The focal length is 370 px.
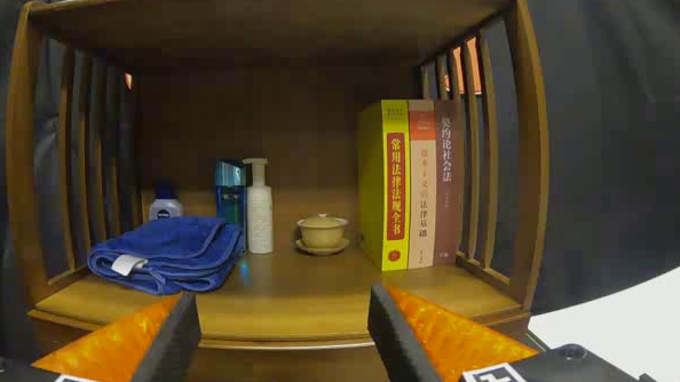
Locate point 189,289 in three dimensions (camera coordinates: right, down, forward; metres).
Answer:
(-0.186, 0.151, 0.439)

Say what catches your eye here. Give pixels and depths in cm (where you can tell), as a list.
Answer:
- white table (643, 331)
- countertop (283, 302): 43.9 cm
- folded blue towel (166, 253): 44.8 cm
- saucer (324, 251): 62.8 cm

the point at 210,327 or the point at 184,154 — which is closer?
the point at 210,327

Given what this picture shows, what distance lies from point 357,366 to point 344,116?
515mm

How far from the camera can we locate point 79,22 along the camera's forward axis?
13.08 inches

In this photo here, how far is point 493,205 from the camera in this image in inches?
18.68

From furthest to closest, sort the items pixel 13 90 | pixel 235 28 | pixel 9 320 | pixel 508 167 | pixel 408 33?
pixel 508 167 → pixel 9 320 → pixel 408 33 → pixel 235 28 → pixel 13 90

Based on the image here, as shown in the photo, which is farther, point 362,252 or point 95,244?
point 362,252

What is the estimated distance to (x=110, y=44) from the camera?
1.403 ft

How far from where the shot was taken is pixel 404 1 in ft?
1.280

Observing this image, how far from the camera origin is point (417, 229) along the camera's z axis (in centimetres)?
55.7

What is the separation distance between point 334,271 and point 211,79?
1.537 ft

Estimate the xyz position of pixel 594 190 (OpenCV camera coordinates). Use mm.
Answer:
(900, 34, 1094)

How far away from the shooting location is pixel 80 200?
1.480ft

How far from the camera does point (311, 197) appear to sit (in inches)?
28.01

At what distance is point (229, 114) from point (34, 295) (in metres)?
0.503

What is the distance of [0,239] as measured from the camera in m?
0.654

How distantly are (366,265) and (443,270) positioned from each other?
12.1cm
